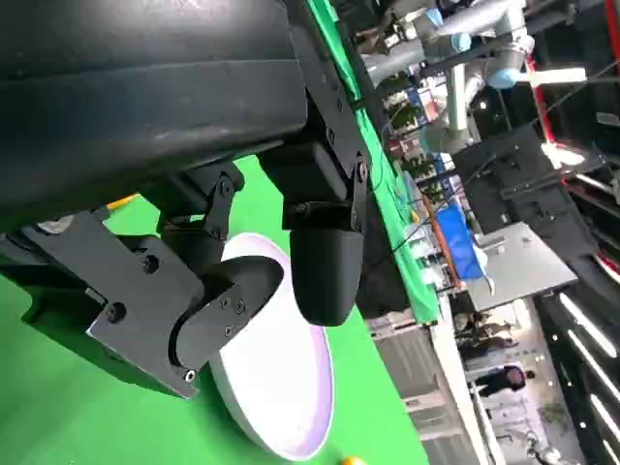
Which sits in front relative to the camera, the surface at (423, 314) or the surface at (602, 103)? surface at (423, 314)
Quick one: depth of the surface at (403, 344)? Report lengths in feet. 4.6
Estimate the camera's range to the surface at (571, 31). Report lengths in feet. 15.8
